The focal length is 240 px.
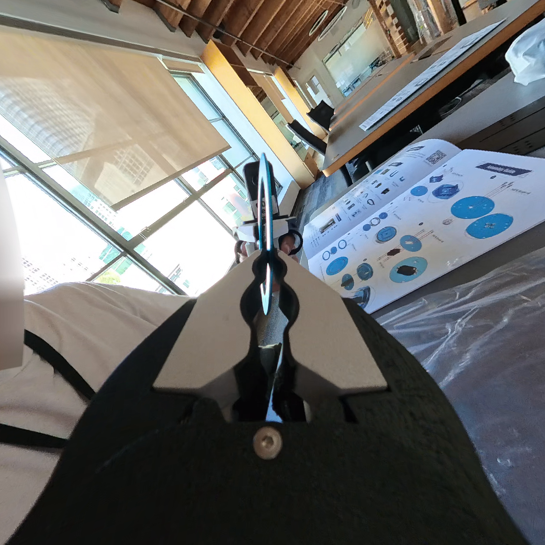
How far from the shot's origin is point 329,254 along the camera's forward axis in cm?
42.0

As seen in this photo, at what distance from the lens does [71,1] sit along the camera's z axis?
7.546 ft

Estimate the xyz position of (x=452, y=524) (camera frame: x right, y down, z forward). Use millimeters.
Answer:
(30, 42, 39)

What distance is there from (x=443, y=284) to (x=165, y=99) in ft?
11.916

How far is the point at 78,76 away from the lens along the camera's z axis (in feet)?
6.711

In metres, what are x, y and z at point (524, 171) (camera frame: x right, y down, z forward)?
(0.263, -0.105, 0.253)

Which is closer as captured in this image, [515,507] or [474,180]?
[515,507]

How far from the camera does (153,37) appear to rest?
3175 millimetres

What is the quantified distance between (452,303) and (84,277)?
6.524ft

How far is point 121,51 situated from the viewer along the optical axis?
2625mm

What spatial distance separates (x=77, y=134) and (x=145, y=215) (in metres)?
0.704

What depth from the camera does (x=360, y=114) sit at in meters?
1.405

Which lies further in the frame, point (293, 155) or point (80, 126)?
point (293, 155)

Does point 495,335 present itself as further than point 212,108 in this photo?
No

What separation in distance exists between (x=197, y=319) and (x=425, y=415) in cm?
7.2

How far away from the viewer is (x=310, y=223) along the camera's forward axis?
1.941 feet

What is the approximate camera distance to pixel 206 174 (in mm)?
3270
